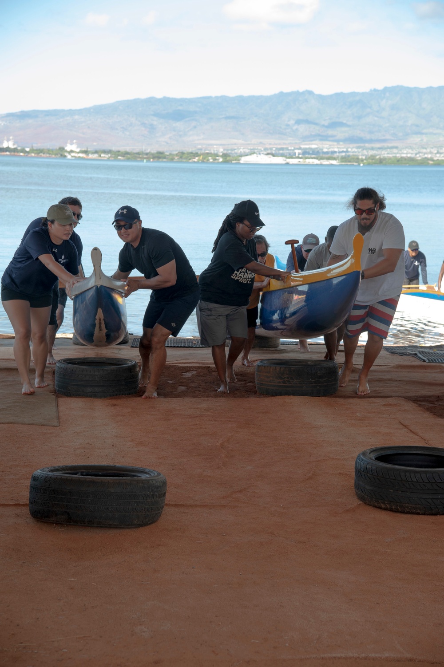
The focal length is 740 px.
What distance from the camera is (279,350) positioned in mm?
10891

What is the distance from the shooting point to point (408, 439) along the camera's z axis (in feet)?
20.0

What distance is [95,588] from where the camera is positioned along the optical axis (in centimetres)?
337

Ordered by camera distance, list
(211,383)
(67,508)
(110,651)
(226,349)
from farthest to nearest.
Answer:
1. (226,349)
2. (211,383)
3. (67,508)
4. (110,651)

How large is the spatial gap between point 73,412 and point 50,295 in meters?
1.19

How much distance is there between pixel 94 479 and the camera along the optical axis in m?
4.09

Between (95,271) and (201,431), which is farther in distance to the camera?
(95,271)

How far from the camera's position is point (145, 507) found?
4.10 meters

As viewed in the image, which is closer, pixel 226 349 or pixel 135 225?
pixel 135 225

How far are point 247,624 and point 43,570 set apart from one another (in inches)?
41.3

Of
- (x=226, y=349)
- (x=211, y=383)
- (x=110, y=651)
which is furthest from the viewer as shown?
(x=226, y=349)

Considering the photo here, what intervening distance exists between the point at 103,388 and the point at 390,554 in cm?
399

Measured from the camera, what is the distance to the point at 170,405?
704cm

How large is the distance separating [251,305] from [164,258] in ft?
7.48

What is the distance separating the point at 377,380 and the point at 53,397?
3.66m

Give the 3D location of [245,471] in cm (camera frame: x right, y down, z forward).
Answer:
(17, 98, 530)

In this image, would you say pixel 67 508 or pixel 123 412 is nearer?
pixel 67 508

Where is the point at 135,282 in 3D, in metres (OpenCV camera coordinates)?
(-0.80, -0.46, 6.84)

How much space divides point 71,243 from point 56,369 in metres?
1.26

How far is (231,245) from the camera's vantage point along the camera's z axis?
7055 millimetres

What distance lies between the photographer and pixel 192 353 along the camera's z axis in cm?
1021

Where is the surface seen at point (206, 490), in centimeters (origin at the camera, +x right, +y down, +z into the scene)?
(-10, 103, 488)

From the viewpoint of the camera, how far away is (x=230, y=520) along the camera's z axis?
4324 mm
